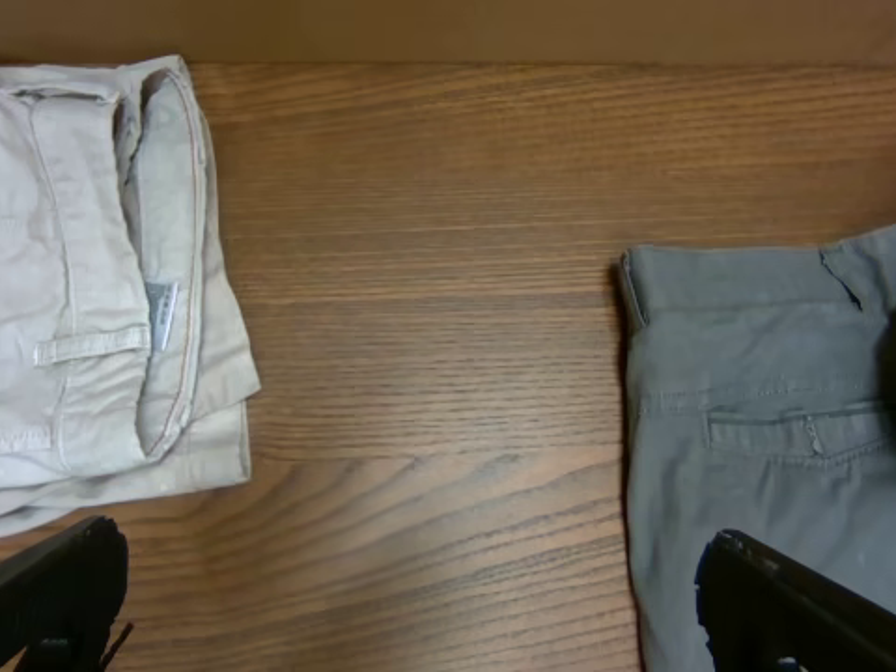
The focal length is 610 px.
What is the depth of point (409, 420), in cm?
33.2
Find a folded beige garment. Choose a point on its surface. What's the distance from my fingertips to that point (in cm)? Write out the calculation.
Where the fingertips would meet: at (409, 552), depth: about 9.5 cm
Folded beige garment: at (6, 280), depth: about 30.6 cm
Ahead = object depth - fingertip depth = 30.6 - 9.5 = 21.1 cm
Right of the fingertips: about -20.7 cm
Down from the fingertips: about -6.2 cm
Straight-line distance = sqrt(ahead^2 + right^2 + down^2) = sqrt(21.1^2 + (-20.7)^2 + (-6.2)^2) = 30.2 cm
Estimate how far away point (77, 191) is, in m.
0.302
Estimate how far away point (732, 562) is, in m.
0.087
